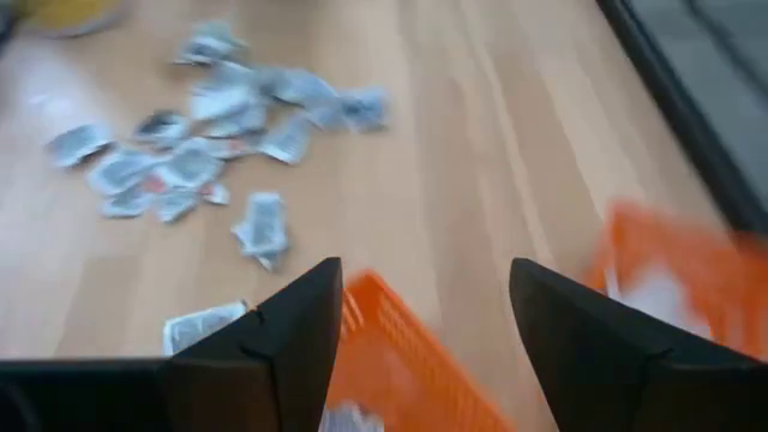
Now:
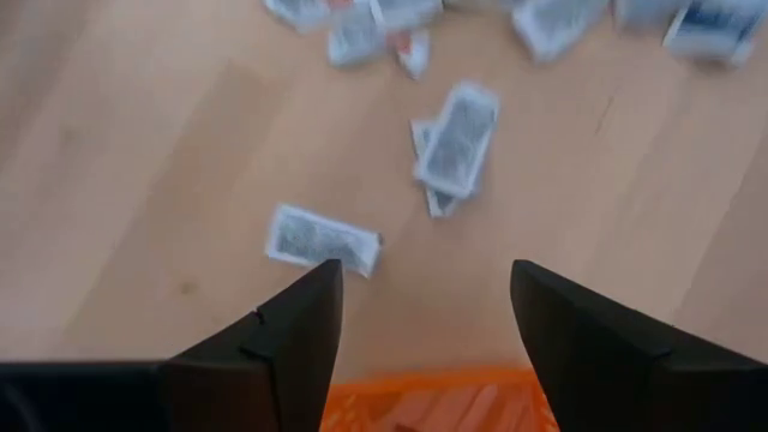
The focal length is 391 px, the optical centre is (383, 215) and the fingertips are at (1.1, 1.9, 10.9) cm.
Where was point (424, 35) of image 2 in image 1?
[219, 181]
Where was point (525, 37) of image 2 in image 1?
[278, 157]
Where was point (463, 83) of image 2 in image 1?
[254, 194]
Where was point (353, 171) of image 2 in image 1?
[206, 273]
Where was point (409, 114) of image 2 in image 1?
[228, 225]
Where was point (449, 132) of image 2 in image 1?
[257, 221]
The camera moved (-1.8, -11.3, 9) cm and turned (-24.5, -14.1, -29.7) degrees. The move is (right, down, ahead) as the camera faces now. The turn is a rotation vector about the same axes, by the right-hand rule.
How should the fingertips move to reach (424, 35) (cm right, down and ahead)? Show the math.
Same point in image 1: (219, 181)
Lens distortion: small
Corrected for the turn = (219, 181) rotated by (24.5, 14.1, 29.7) degrees = (390, -56)
Parallax in y = -56 − 35 = -91 px
Pixels from centre = -56 − 215 = -271 px
Depth = (focal length × move down − pixels from centre × move ahead) / parallax = (391 × (-11.3) − (-271) × 9) / (-91) = (-4418.3 − (-2439)) / (-91) = -1979.3 / (-91) = 21.8 cm
Right of the camera = (x − centre x) × depth / focal length = (424 − 383) × 21.8 / 391 = 2.3 cm
Down from the camera = (y − centre y) × depth / focal length = (35 − 215) × 21.8 / 391 = -10.0 cm
From the fingertips = (right, down, depth) − fingertips = (2.3, -10.0, 21.8) − (1.1, 1.9, 10.9) = (1.2, -11.9, 10.9) cm
Is that point where the fingertips would close? no
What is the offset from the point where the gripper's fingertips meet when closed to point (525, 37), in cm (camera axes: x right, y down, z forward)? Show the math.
Same point in image 1: (278, 157)
Lens distortion: small
Corrected for the turn = (278, 157) rotated by (24.5, 14.1, 29.7) degrees = (461, -56)
Parallax in y = -56 − 37 = -93 px
Pixels from centre = -56 − 215 = -271 px
Depth = (focal length × move down − pixels from centre × move ahead) / parallax = (391 × (-11.3) − (-271) × 9) / (-93) = (-4418.3 − (-2439)) / (-93) = -1979.3 / (-93) = 21.3 cm
Right of the camera = (x − centre x) × depth / focal length = (525 − 383) × 21.3 / 391 = 7.7 cm
Down from the camera = (y − centre y) × depth / focal length = (37 − 215) × 21.3 / 391 = -9.7 cm
From the fingertips = (right, down, depth) − fingertips = (7.7, -9.7, 21.3) − (1.1, 1.9, 10.9) = (6.6, -11.6, 10.4) cm
Is that point where the fingertips would close? no
